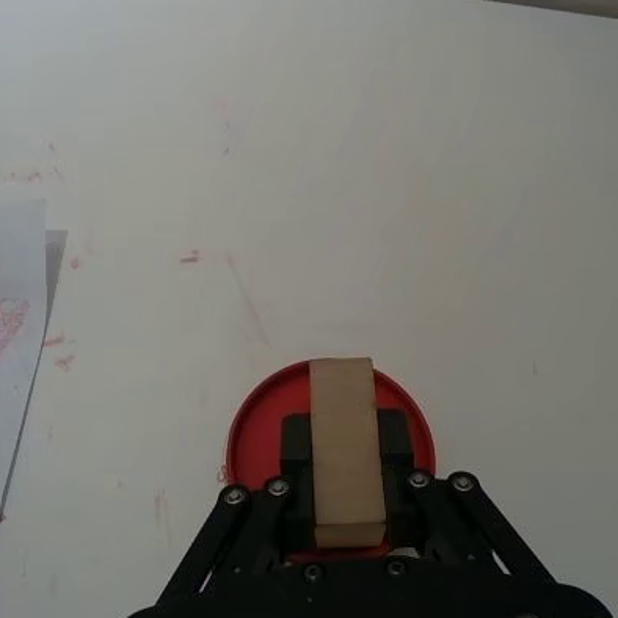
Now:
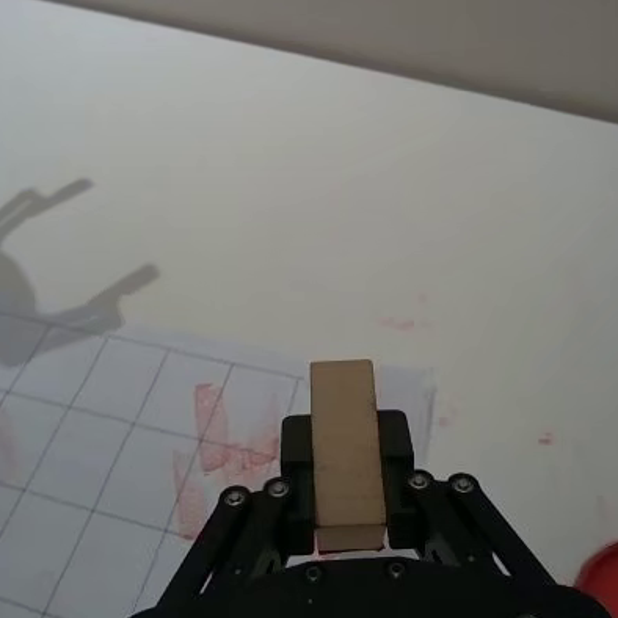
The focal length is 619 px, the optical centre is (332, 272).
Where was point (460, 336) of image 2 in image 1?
[95, 178]
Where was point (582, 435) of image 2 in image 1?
[229, 247]
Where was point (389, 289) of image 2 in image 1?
[11, 144]
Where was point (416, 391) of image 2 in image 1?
[44, 239]
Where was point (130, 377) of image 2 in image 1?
out of view
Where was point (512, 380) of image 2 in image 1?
[153, 210]
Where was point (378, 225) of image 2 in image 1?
out of view
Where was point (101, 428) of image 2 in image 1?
out of view
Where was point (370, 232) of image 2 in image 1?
out of view
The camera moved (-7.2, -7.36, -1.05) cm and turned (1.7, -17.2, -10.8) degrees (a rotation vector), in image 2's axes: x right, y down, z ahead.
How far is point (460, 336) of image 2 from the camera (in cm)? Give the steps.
Match in image 1: (95, 178)
Lens distortion: small
Without the rotation = (95, 178) rotated by (-1.7, 17.2, 10.8) degrees = (309, 179)
Parallax in y = 179 - 336 = -157 px
Pixels from centre = 179 - 272 = -93 px
Depth = (focal length * move down - pixels from centre * move ahead) / parallax = (619 * (-7.36) - (-93) * (-1.05)) / (-157) = (-4555.84 - 97.65) / (-157) = -4653.49 / (-157) = 29.6 cm
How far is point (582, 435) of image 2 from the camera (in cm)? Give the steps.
Match in image 1: (229, 247)
Lens distortion: small
Without the rotation = (229, 247) rotated by (-1.7, 17.2, 10.8) degrees = (420, 264)
Parallax in y = 264 - 435 = -171 px
Pixels from centre = 264 - 272 = -8 px
Depth = (focal length * move down - pixels from centre * move ahead) / parallax = (619 * (-7.36) - (-8) * (-1.05)) / (-171) = (-4555.84 - 8.4) / (-171) = -4564.24 / (-171) = 26.7 cm
